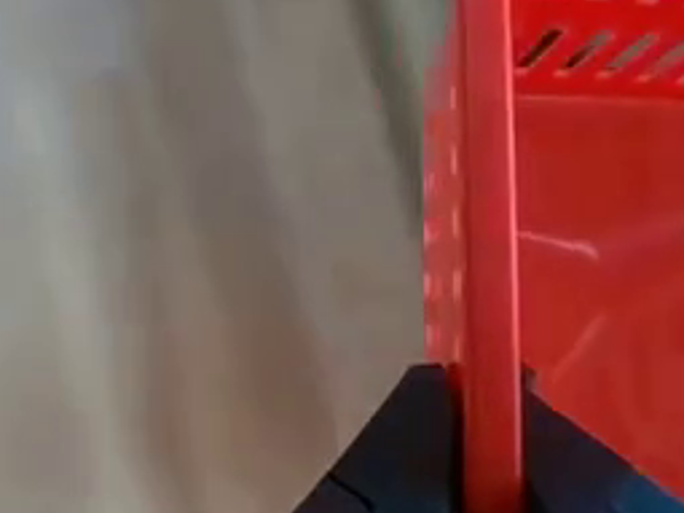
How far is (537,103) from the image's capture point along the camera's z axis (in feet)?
0.541

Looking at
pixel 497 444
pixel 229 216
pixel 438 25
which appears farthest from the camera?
pixel 438 25

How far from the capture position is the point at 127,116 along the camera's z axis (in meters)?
0.291

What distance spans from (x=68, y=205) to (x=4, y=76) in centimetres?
4.6

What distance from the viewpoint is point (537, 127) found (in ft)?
0.539

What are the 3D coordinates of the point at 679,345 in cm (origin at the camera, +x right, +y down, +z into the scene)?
(6.6, 1.7, 16.8)

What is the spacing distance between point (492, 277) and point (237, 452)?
0.217 metres

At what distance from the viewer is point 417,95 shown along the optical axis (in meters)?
0.329

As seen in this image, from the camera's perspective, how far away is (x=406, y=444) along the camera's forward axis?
0.081 meters

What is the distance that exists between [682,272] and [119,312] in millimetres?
178

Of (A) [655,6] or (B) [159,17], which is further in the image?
(B) [159,17]

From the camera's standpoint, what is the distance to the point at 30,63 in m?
0.283

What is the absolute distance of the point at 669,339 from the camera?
6.58 inches

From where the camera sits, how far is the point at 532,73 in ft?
0.509

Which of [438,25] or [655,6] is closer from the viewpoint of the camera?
[655,6]

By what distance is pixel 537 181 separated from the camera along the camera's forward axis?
16.4 centimetres

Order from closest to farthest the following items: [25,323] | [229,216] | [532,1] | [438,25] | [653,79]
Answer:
[532,1], [653,79], [25,323], [229,216], [438,25]

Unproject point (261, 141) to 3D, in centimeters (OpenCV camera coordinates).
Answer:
(-2.8, -4.0, 30.5)

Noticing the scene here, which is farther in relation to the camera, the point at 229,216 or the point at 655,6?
the point at 229,216

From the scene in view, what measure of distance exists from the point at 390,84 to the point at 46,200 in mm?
130

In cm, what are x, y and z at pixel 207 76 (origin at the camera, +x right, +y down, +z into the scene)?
(-4.6, -6.2, 30.2)

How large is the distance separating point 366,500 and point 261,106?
250 mm

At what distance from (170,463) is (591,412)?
6.19 inches
